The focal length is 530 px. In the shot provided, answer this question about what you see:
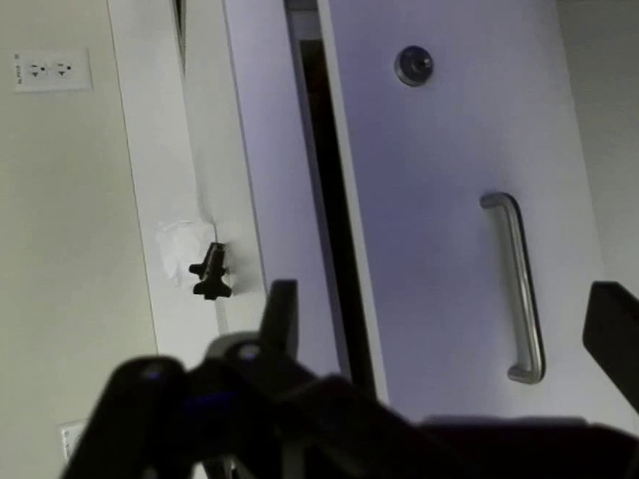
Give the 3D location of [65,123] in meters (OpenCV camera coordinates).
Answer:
(-0.408, -0.187, 0.877)

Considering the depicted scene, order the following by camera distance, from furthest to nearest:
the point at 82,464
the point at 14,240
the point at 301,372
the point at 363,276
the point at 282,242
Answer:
the point at 14,240
the point at 282,242
the point at 363,276
the point at 301,372
the point at 82,464

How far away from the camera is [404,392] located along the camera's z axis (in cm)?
29.6

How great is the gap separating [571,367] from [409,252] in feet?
0.408

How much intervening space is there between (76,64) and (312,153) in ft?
2.329

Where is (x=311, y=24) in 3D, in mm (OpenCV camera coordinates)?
(-5, -148, 367)

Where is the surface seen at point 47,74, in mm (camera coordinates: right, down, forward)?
(-436, -265, 877)

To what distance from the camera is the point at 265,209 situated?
1.087 ft

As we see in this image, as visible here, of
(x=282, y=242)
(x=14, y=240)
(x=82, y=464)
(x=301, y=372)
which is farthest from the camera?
(x=14, y=240)

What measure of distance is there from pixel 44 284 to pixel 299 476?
859 millimetres

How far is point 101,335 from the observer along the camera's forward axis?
0.860m

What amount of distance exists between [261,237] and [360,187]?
2.75 inches

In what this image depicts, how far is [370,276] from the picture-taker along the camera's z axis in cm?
29.8

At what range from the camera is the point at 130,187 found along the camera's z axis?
35.11 inches

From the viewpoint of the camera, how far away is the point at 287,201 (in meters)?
0.335

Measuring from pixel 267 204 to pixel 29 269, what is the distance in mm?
662

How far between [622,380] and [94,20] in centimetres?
97.6

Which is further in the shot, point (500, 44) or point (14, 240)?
point (14, 240)

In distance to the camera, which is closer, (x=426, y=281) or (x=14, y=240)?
(x=426, y=281)

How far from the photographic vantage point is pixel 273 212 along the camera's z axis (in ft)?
1.090

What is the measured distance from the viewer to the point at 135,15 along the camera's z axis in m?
0.921

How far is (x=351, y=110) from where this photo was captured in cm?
30.9

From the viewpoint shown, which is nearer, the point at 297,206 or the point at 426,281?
the point at 426,281
